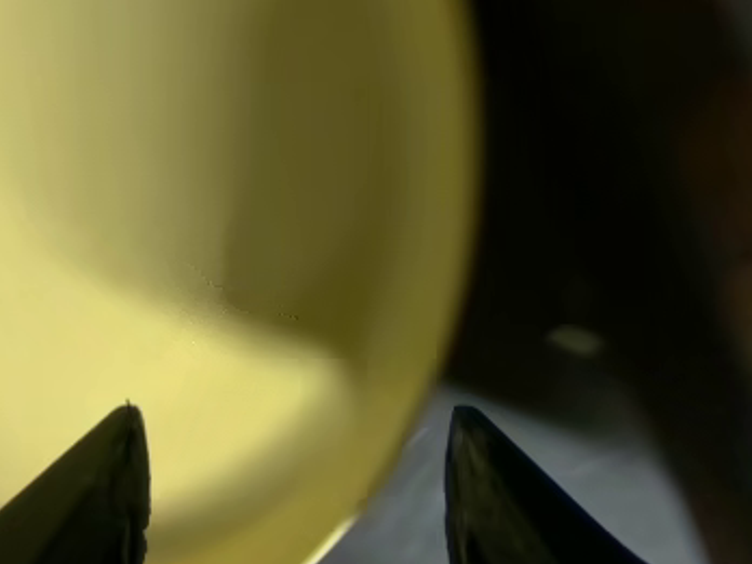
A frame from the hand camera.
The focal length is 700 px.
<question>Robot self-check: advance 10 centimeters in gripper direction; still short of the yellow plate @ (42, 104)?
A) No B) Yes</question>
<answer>A</answer>
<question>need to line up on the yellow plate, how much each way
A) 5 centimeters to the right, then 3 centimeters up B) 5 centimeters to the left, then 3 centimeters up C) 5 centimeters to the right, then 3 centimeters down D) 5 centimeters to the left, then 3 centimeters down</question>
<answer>B</answer>
